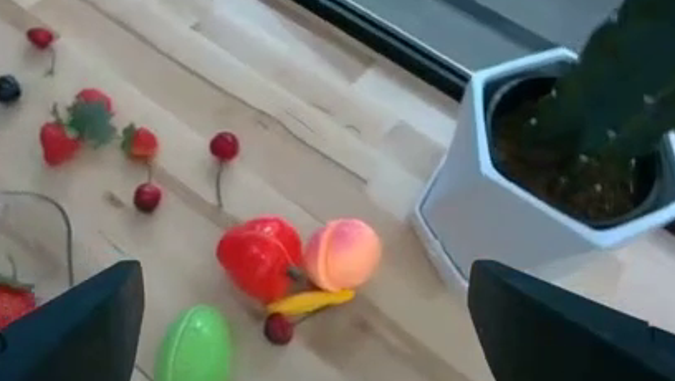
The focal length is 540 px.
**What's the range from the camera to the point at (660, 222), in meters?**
0.328 meters.

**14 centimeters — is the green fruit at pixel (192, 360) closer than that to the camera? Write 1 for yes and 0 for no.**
0

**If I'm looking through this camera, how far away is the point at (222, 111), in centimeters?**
47.8 centimeters.

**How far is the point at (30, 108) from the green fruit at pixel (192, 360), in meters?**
0.276 meters.

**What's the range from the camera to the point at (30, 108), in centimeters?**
44.5 centimeters.

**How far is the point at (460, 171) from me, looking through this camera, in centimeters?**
35.6 centimeters.

